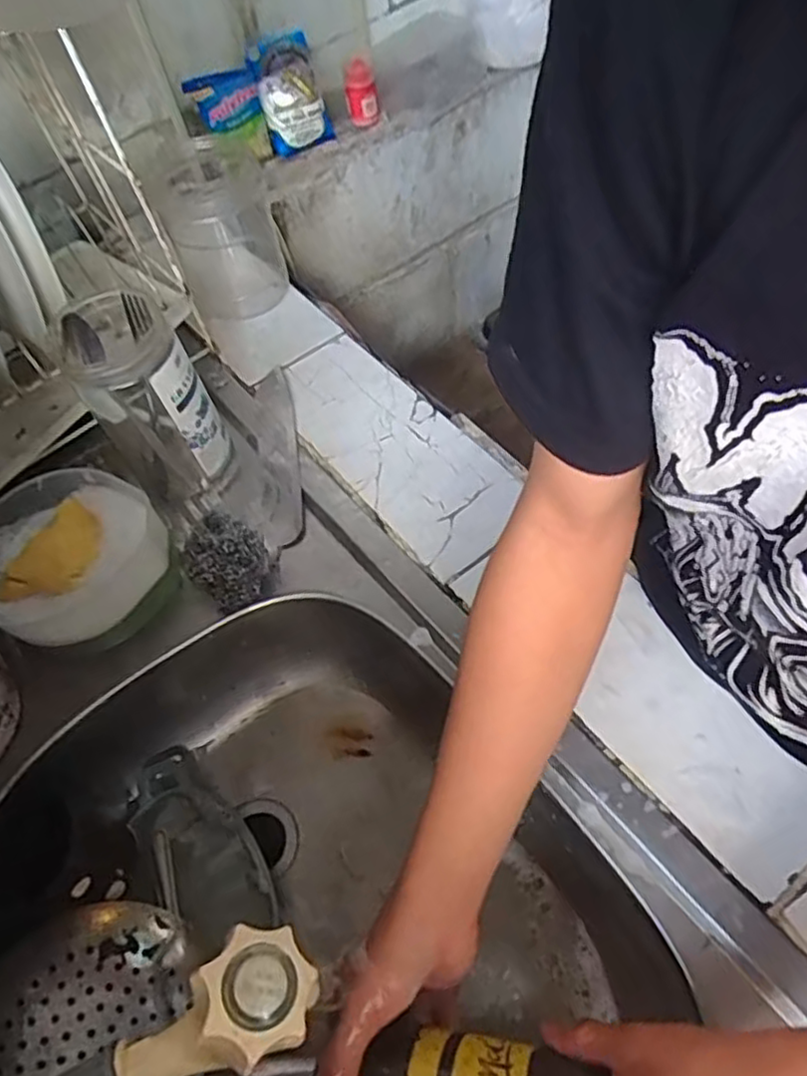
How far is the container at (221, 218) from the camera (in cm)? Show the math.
Edges: (188, 140), (259, 315)
Physical size ≈ 20.0 cm
Size in the image = √((259 − 188)² + (315 − 140)²) = 189 px
Focal length ≈ 690 px
Distance = focal length × physical size / size in the image = 690 × 20.0 / 189 = 73.0 cm
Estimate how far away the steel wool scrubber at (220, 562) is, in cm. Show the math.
Edges: (194, 526), (264, 597)
Physical size ≈ 8.3 cm
Size in the image = √((264 − 194)² + (597 − 526)²) = 100 px
Distance = focal length × physical size / size in the image = 690 × 8.3 / 100 = 57.3 cm
